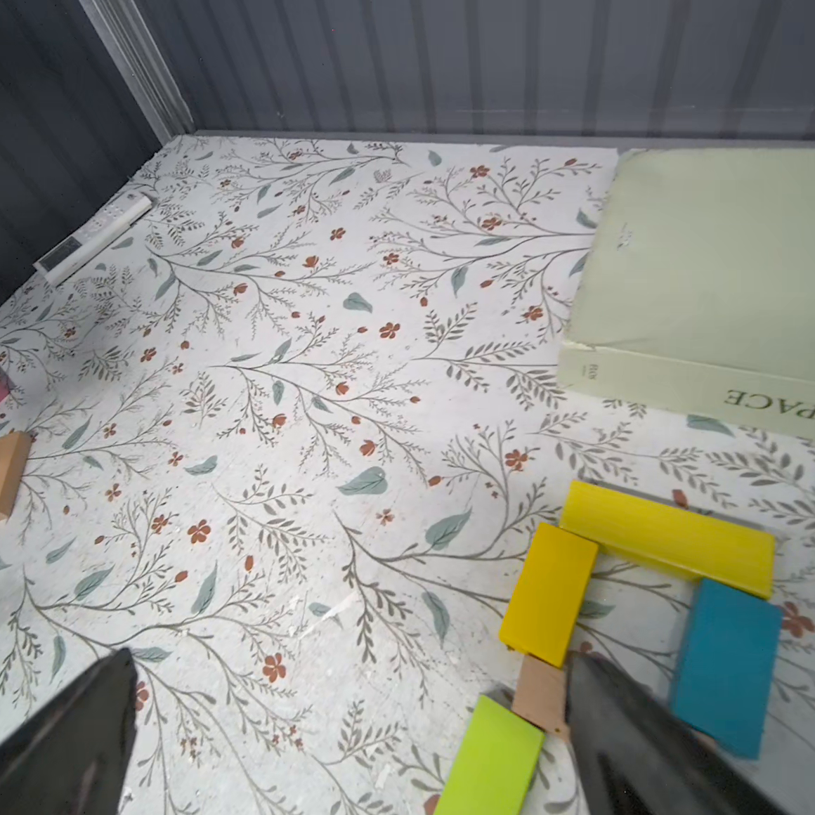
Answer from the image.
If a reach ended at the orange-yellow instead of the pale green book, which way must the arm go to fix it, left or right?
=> Right
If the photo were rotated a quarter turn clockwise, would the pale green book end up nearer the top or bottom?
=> Bottom
